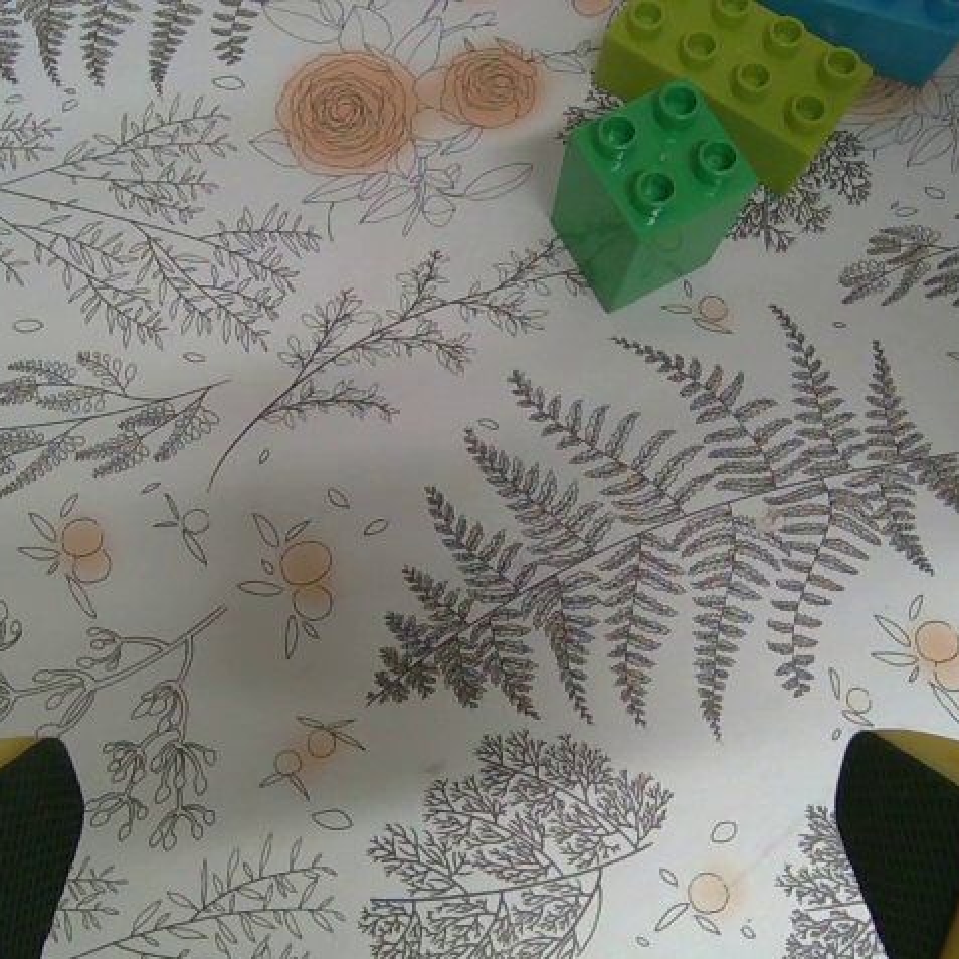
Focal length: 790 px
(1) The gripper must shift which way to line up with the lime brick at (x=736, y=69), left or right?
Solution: Right, no doubt.
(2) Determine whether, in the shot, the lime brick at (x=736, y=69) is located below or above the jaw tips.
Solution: In the shot, the lime brick at (x=736, y=69) is above the jaw tips.
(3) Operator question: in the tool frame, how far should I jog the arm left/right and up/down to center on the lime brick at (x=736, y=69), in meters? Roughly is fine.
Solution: Shift 0.07 m right and 0.08 m up.
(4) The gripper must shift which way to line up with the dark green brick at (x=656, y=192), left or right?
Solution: Right, no doubt.
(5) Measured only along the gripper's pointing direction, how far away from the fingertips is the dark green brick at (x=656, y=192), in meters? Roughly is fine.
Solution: Something like 0.12 m.
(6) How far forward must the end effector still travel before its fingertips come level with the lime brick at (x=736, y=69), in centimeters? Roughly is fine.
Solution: Something like 16 cm.
